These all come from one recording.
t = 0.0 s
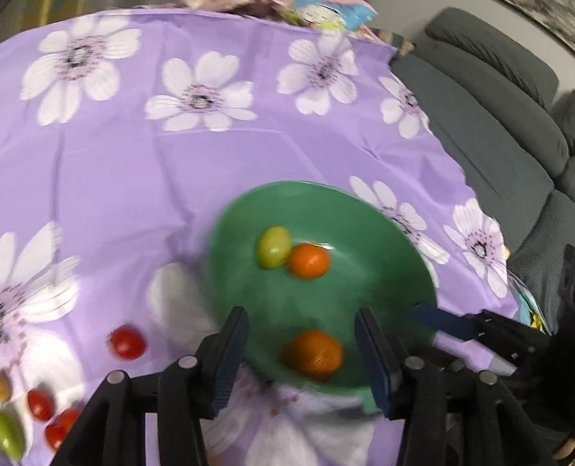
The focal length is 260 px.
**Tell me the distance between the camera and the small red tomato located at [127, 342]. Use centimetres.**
roughly 15.8cm

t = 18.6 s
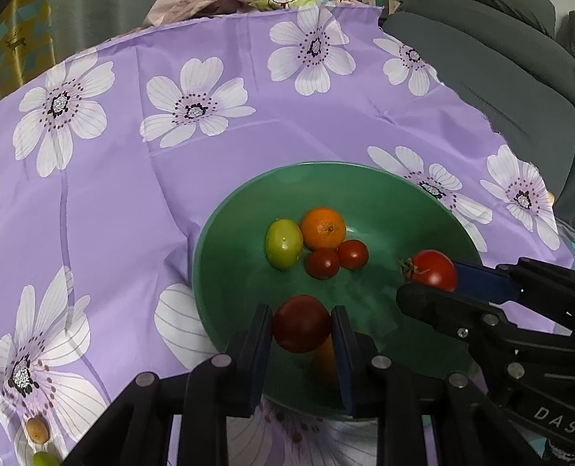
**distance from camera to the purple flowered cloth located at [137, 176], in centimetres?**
roughly 32.1cm

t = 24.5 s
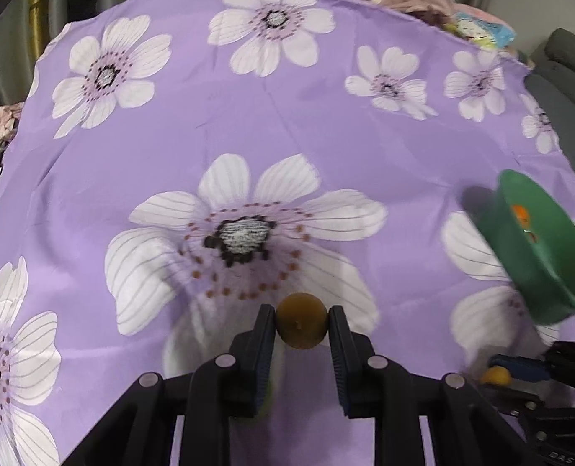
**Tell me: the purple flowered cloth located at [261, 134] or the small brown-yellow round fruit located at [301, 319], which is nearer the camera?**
the small brown-yellow round fruit

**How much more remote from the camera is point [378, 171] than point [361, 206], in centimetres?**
roughly 7.6cm

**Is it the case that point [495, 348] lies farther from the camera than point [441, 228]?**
nope

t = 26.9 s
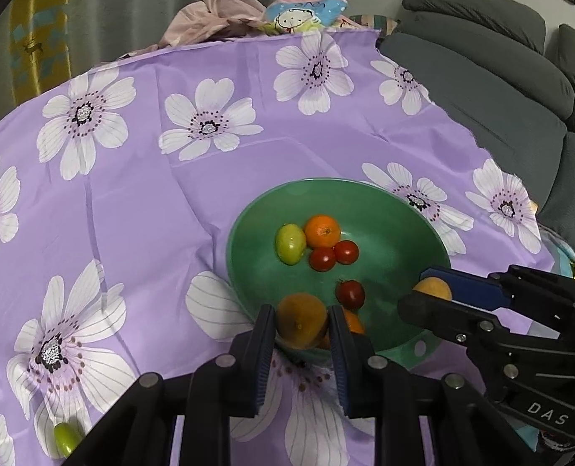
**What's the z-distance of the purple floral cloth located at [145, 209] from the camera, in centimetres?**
roughly 34.5cm

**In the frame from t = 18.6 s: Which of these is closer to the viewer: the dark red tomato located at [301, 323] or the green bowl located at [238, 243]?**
the dark red tomato

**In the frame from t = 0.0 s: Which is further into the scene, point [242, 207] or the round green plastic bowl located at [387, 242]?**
the round green plastic bowl located at [387, 242]

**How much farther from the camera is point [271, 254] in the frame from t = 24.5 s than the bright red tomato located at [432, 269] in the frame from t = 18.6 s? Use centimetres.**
7.7cm

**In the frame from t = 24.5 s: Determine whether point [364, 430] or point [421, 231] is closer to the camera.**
point [364, 430]

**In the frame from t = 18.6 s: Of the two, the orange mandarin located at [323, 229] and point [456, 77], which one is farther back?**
point [456, 77]

